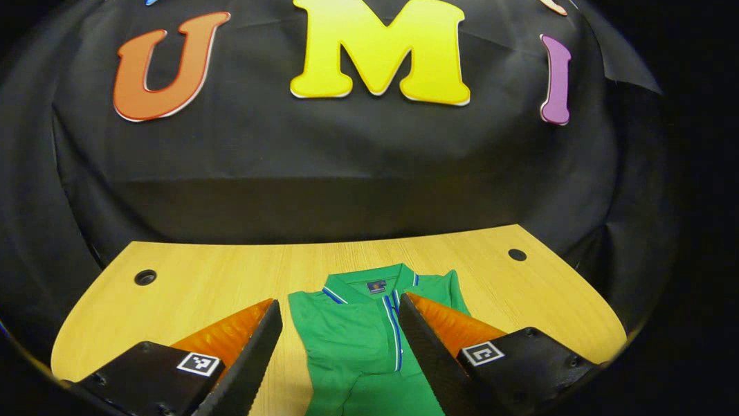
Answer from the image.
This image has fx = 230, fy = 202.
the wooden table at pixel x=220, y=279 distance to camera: 32.8 cm.
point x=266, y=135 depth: 32.6 cm.
